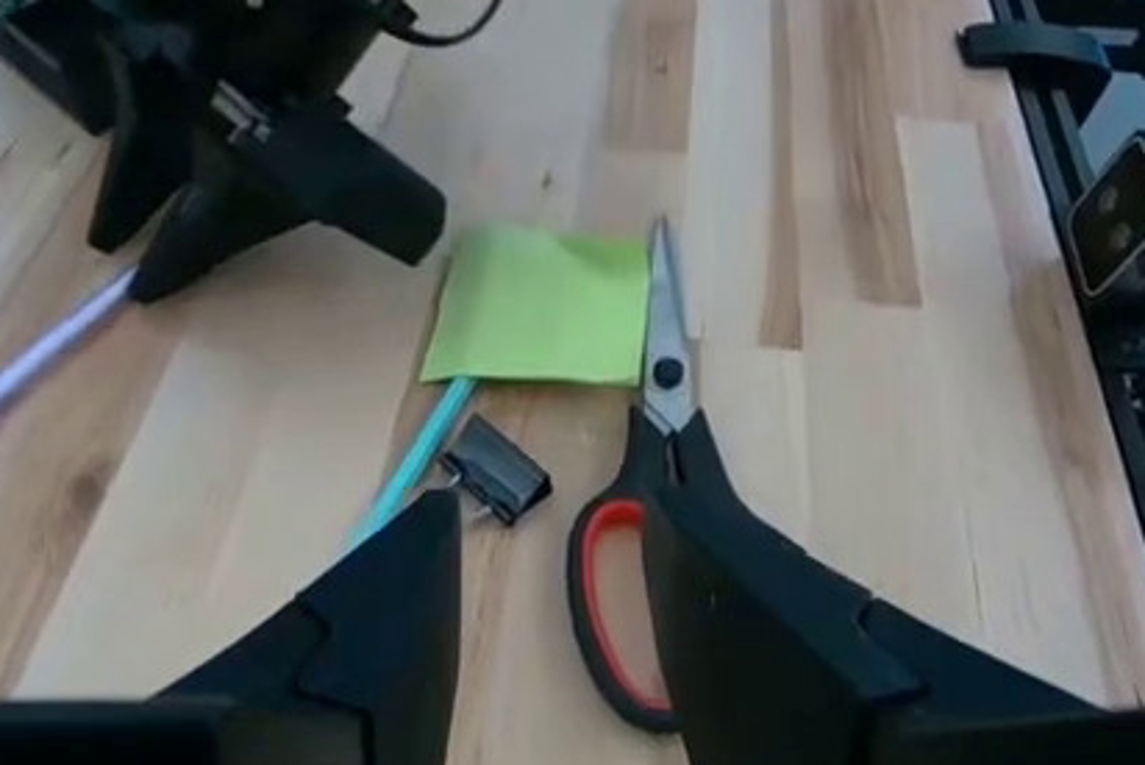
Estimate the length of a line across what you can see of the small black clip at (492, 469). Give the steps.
Physical span ≈ 3.3 cm
Edge pixels: (459, 440), (534, 505)
Span in pixels = √((534 - 459)² + (505 - 440)²) = 99 px
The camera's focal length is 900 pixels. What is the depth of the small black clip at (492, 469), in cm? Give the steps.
Depth = focal length × physical span / span in pixels = 900 × 3.3 / 99 = 30.0 cm
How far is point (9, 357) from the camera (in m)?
0.329
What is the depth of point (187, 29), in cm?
28.4
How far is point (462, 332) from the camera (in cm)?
32.1
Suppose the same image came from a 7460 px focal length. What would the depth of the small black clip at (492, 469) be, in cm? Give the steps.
Depth = focal length × physical span / span in pixels = 7460 × 3.3 / 99 = 248.7 cm
